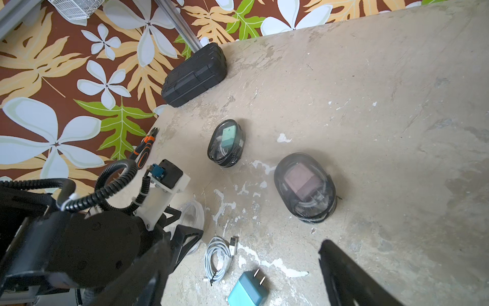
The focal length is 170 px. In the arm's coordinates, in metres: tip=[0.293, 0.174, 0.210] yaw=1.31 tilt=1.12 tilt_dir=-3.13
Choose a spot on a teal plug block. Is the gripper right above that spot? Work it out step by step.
Teal plug block: at (230, 131)
Where the gripper would land: (312, 266)
Gap right in the picture ≈ -0.124 m
Gap up in the picture ≈ 0.247 m
Picture right, in the arm's axes = (cos(yaw), sin(yaw)) = (cos(1.31), sin(1.31)) = (0.258, 0.966)
Picture up, in the arm's axes = (-sin(yaw), cos(yaw)) = (-0.966, 0.258)
Move = gap right × picture right + gap up × picture up = -0.124 × (0.258, 0.966) + 0.247 × (-0.966, 0.258) = (-0.271, -0.056) m
Target = tip + move = (0.293, 0.174) + (-0.271, -0.056) = (0.022, 0.118) m
Length of the move = √((-0.271)² + (-0.056)²) = 0.277 m
Lined up (within 0.02 m)? 0.277 ≥ 0.02, so no
